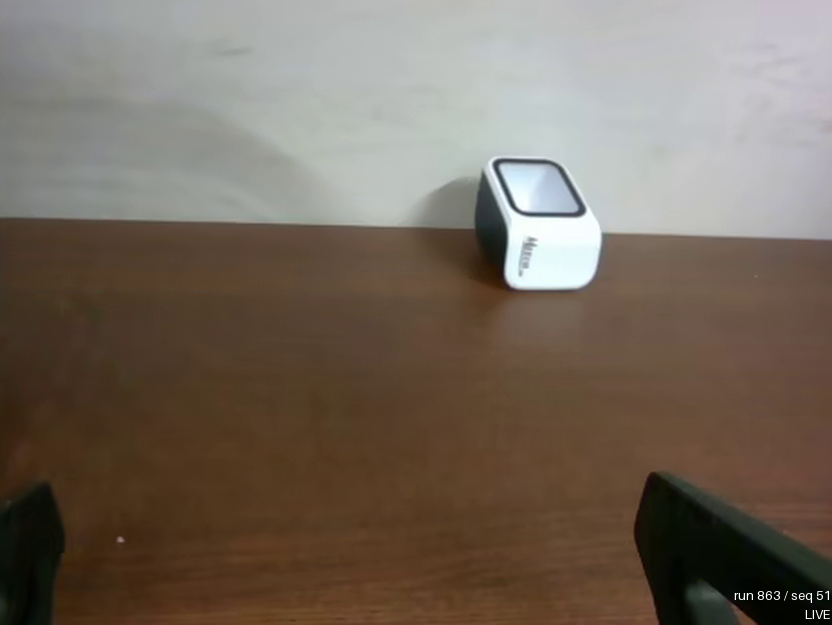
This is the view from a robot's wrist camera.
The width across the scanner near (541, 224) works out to 11.4 cm.
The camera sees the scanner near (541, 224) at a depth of 50.8 cm.
